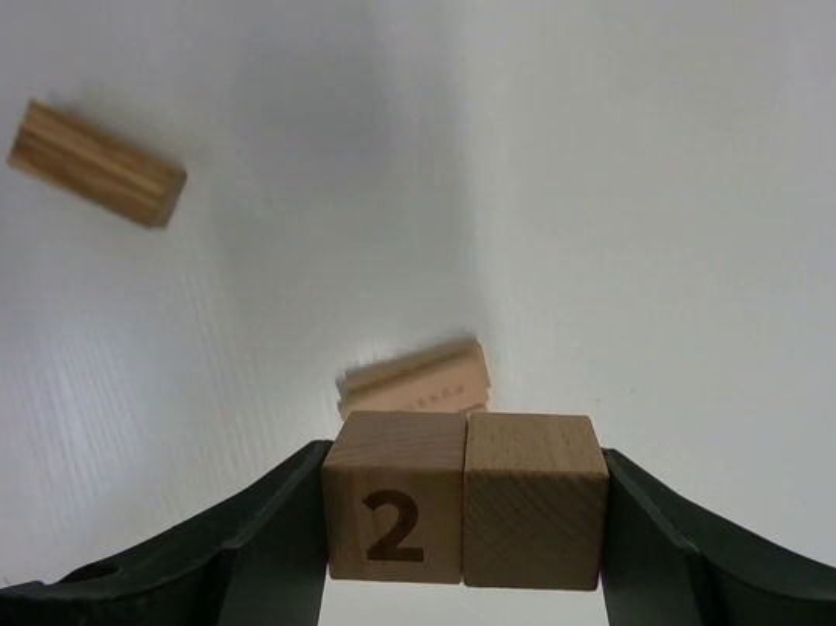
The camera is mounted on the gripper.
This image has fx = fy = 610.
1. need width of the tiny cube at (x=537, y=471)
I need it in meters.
0.029
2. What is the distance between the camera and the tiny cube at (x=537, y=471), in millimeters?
125
